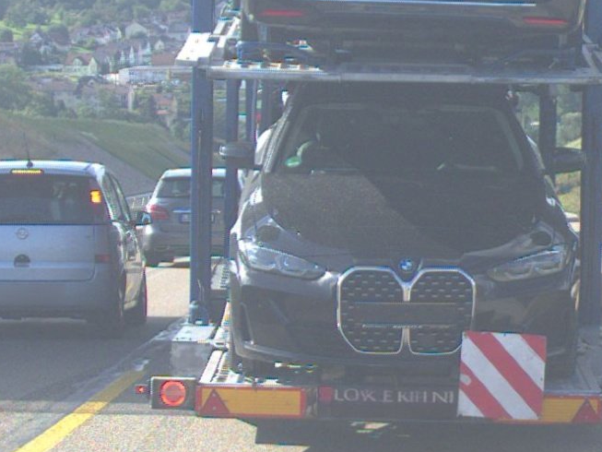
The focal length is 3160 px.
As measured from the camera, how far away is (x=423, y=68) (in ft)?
54.8

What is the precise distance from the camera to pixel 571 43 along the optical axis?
671 inches

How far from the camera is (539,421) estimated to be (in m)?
15.6

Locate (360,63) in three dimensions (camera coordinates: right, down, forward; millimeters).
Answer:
(320, -862, 16807)

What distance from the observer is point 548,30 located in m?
16.1

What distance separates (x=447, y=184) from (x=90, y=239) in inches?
440

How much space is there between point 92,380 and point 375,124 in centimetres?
679

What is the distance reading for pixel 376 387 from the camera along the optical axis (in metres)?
16.4

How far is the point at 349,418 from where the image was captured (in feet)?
51.9

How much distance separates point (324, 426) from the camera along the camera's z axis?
15.8m

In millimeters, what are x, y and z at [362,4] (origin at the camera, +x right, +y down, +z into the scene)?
(316, -1128, 16184)

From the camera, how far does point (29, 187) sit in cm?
2745

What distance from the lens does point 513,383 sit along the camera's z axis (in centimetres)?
1548

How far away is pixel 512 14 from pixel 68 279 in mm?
11539

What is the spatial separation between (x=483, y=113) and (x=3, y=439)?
126 inches

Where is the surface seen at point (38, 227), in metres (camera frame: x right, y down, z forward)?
(-2.25, 0.02, 27.18)
